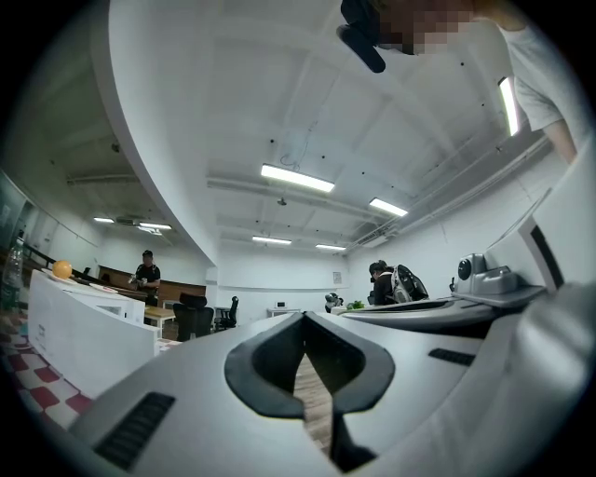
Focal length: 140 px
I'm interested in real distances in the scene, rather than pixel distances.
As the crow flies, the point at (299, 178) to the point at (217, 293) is 14.9 ft.
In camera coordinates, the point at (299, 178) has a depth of 6.7 ft.
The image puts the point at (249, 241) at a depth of 16.8 ft.
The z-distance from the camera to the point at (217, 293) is 14.1 ft.
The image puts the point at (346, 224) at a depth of 15.6 ft.
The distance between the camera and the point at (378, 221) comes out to 14.2 ft.
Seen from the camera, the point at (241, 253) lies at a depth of 16.5 ft.
